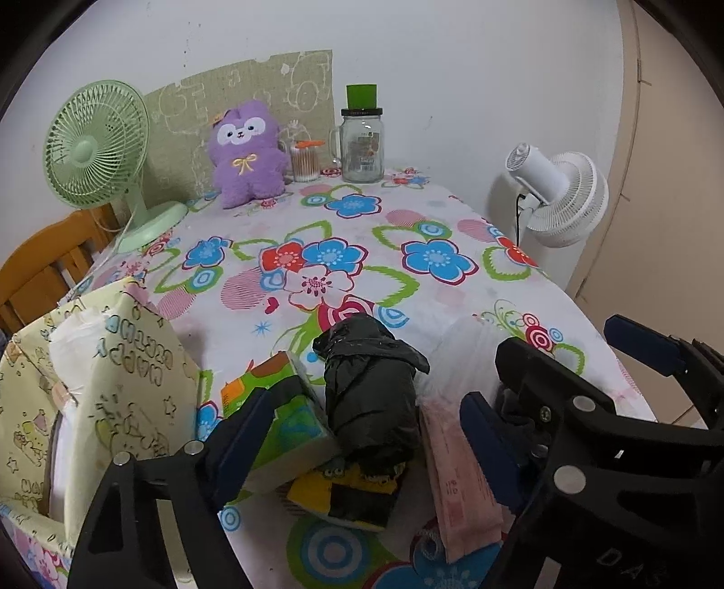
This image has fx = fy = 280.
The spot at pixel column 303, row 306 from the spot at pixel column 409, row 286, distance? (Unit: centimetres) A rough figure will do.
About 10 cm apart.
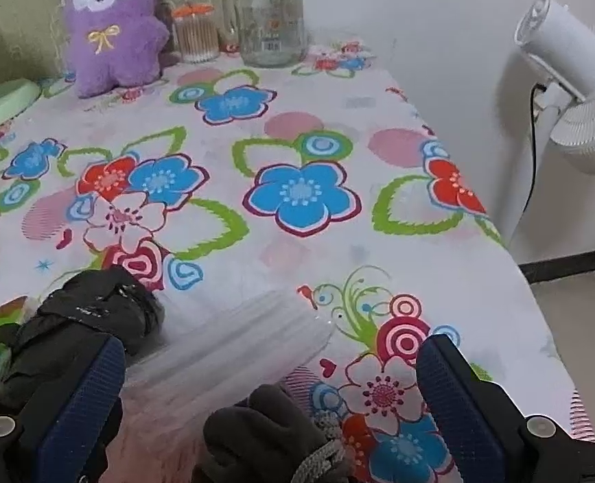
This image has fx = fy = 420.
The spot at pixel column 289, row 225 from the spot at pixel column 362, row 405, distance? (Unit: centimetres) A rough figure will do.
About 13 cm apart.
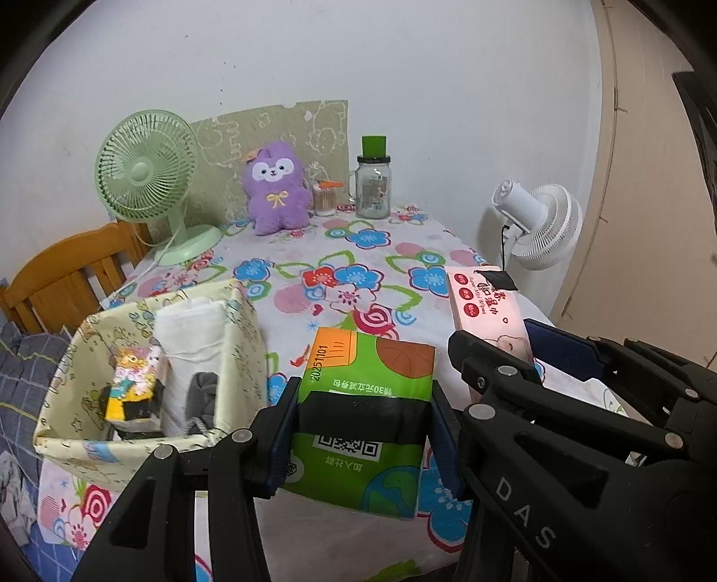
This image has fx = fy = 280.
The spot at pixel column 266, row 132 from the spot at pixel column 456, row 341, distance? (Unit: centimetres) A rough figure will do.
About 66 cm apart.
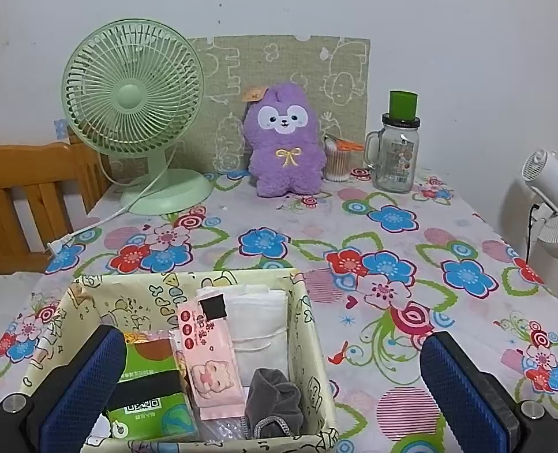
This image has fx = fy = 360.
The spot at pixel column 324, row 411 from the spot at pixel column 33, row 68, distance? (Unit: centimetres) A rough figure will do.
About 82 cm apart.
